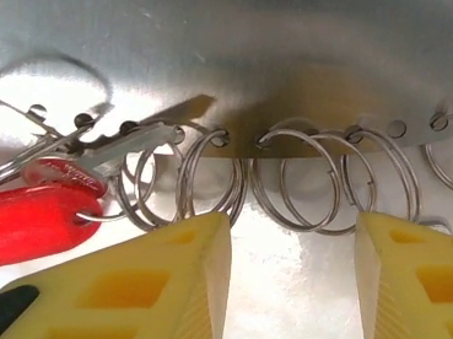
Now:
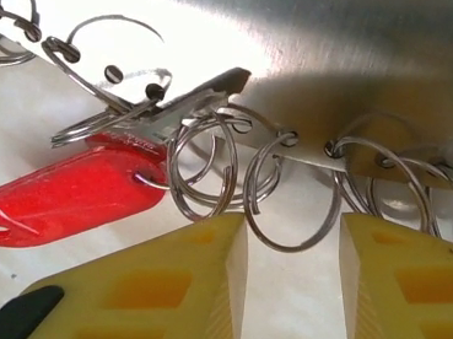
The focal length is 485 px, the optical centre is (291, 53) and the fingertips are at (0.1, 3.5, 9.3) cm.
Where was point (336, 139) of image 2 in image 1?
[262, 130]
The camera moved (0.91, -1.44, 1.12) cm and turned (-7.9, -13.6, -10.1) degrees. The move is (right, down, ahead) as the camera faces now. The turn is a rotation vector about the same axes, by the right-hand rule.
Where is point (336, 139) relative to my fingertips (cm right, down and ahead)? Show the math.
Same point in image 1: (262, 130)
Lens distortion: small
With the camera's turn undone = (262, 130) rotated by (7.9, 13.6, 10.1) degrees = (370, 67)
Shift in y = 67 - 139 = -72 px
Pixels from centre = 67 - 53 = 14 px
Depth = (focal length * move down - pixels from centre * move ahead) / shift = (485 * (-1.44) - 14 * 1.12) / (-72) = (-698.4 - 15.68) / (-72) = -714.08 / (-72) = 9.9 cm
Right of the camera = (x - centre x) * depth / focal length = (336 - 291) * 9.9 / 485 = 0.9 cm
Down from the camera = (y - centre y) * depth / focal length = (139 - 53) * 9.9 / 485 = 1.8 cm
Offset = (right, down, depth) - fingertips = (0.9, 1.8, 9.9) - (0.1, 3.5, 9.3) = (0.8, -1.7, 0.6) cm
Is that point where the fingertips would close? maybe
